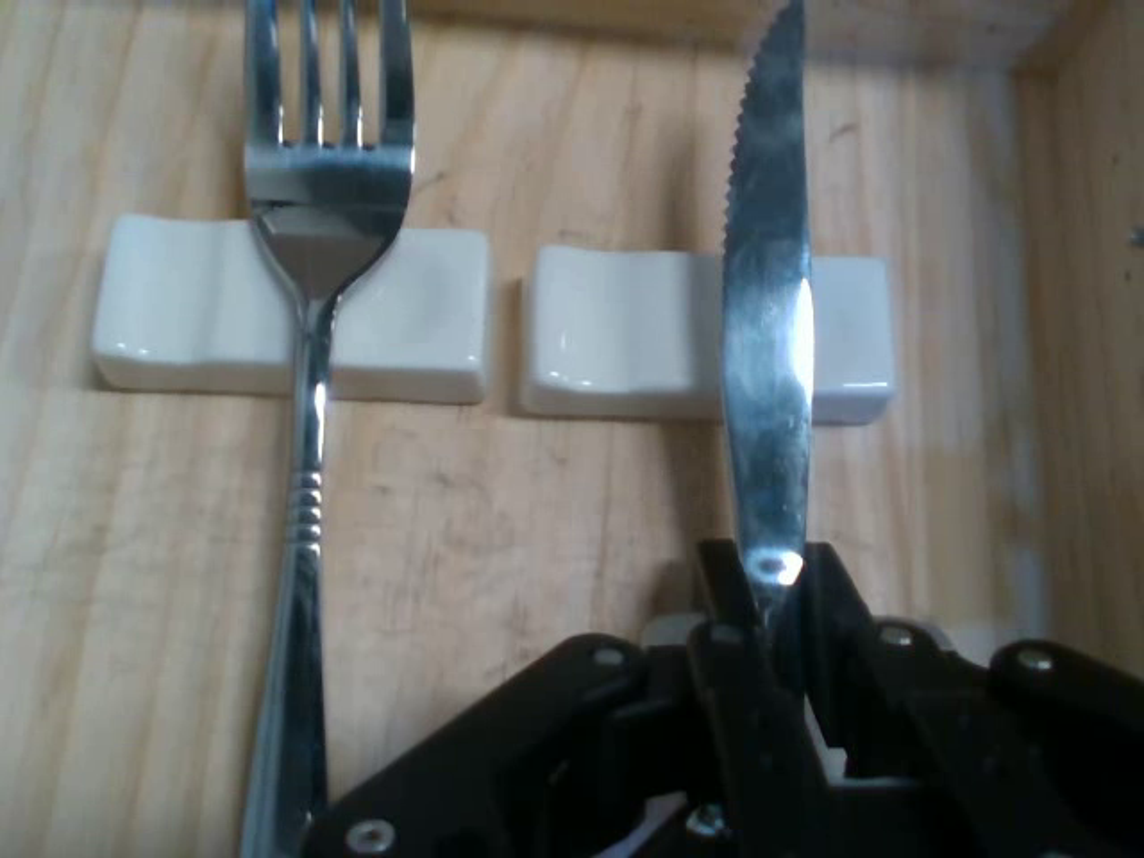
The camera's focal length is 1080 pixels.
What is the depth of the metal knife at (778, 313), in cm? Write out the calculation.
True size ≈ 1.5 cm
Endpoints: (724, 313), (812, 313)
Apparent size = 812 − 724 = 88 px
Depth = focal length × true size / apparent size = 1080 × 1.5 / 88 = 18.4 cm
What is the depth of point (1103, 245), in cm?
22.5
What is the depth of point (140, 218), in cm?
21.1
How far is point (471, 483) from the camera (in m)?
0.22
